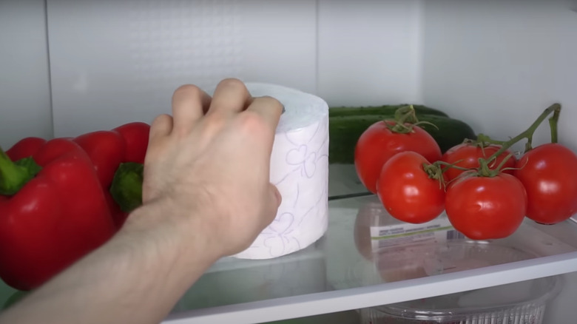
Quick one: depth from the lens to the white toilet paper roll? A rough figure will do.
27 inches

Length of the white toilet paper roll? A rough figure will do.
4 inches

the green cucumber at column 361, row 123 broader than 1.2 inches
yes

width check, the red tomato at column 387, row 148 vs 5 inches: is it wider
no

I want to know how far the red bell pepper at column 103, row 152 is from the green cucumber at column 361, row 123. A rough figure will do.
10 inches

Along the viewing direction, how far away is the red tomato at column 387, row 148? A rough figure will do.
31 inches

